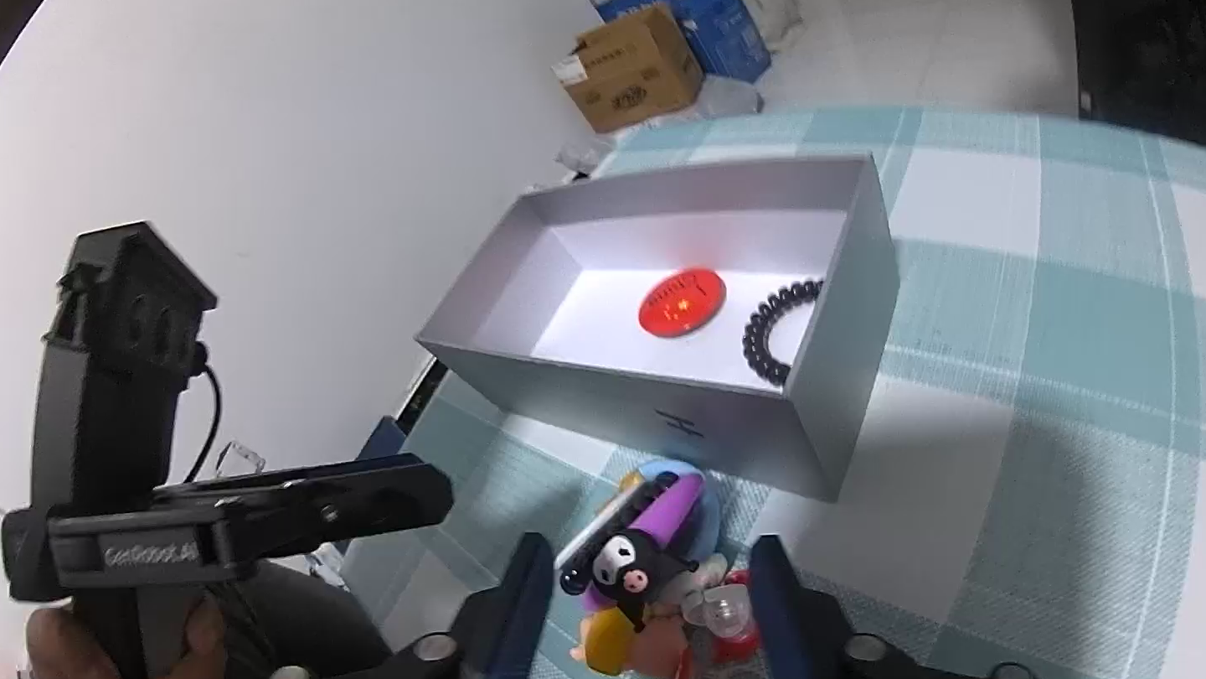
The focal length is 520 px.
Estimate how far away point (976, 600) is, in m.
0.119
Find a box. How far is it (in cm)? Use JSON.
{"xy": [631, 68], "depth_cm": 92.5}
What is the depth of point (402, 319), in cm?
98.2
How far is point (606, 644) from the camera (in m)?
0.139
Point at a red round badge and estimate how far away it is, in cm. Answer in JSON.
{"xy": [682, 302], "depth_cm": 22.7}
